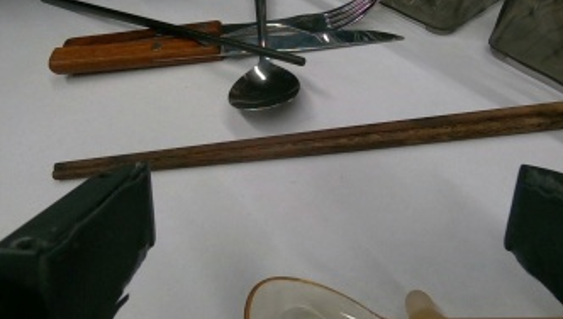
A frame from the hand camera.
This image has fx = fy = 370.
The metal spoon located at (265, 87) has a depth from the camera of 7.1in.
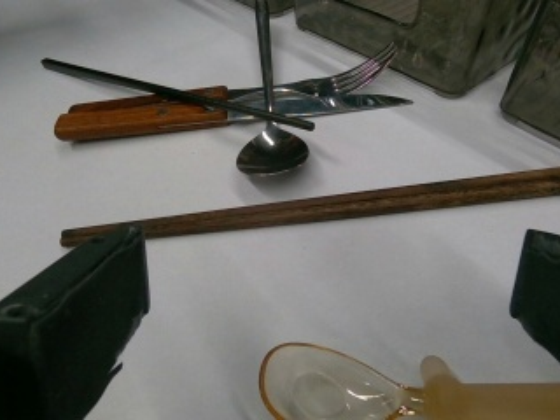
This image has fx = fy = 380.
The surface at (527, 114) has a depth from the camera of 7.4in.
